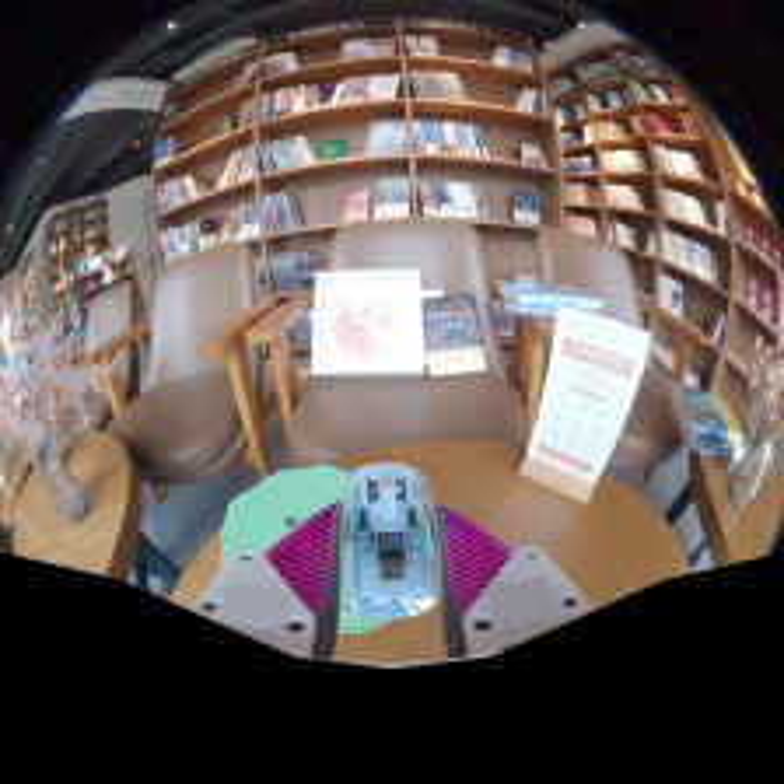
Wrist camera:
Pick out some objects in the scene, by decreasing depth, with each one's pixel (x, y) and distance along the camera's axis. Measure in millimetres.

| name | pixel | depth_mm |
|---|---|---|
| dark blue book | [526, 201] | 1478 |
| white framed picture | [365, 320] | 821 |
| dark blue book | [453, 334] | 801 |
| brown leather chair | [197, 414] | 690 |
| brown leather chair | [337, 418] | 650 |
| brown leather chair | [649, 439] | 512 |
| green mouse pad | [257, 519] | 318 |
| white sign stand | [596, 362] | 258 |
| wooden side table | [614, 544] | 247 |

